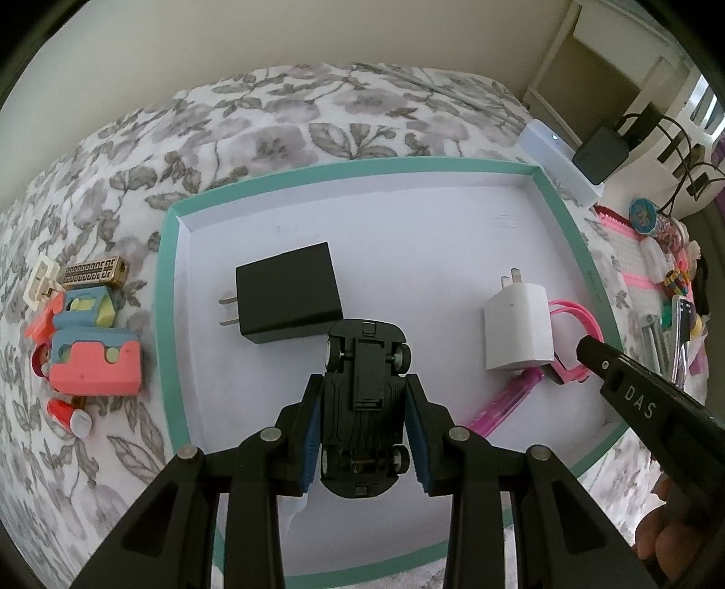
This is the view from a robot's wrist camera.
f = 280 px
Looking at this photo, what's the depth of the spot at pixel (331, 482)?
Roughly 93 mm.
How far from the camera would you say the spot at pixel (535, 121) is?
Roughly 219 mm.
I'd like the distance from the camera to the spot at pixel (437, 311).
Roughly 164 mm.
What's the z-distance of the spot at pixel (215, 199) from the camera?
Roughly 150 mm.
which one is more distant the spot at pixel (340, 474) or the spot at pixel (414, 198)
The spot at pixel (414, 198).
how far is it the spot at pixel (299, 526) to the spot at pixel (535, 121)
Roughly 427 mm.
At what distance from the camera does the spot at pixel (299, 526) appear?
Roughly 120 mm.
